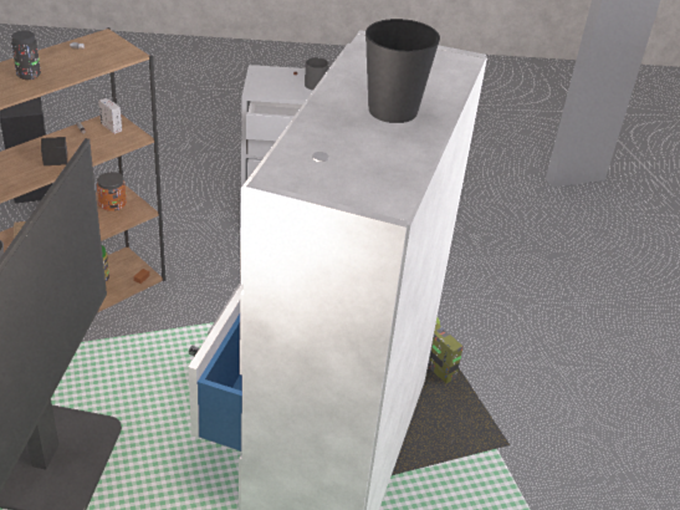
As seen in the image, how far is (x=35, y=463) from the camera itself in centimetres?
149.7

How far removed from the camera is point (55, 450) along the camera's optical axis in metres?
1.532

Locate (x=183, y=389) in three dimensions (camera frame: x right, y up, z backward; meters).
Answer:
(-0.288, -0.248, -1.679)

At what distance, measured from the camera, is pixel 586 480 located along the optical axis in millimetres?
2540

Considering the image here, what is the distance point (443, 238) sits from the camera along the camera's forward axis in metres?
1.387

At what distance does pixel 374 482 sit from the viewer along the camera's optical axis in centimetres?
133.5

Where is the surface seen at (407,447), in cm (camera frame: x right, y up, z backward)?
(11.6, -33.4, -162.1)

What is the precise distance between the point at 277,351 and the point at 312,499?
0.934ft

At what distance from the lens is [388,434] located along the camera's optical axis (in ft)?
4.431

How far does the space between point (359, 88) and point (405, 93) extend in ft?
0.367

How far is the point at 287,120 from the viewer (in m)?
2.860

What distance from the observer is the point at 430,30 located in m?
1.144

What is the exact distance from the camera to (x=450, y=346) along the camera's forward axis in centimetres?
170.0

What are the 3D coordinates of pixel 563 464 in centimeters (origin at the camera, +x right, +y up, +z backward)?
(60.9, -57.2, -257.6)

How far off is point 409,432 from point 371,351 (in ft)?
1.853

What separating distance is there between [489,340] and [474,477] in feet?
4.515

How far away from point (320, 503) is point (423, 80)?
2.041 feet
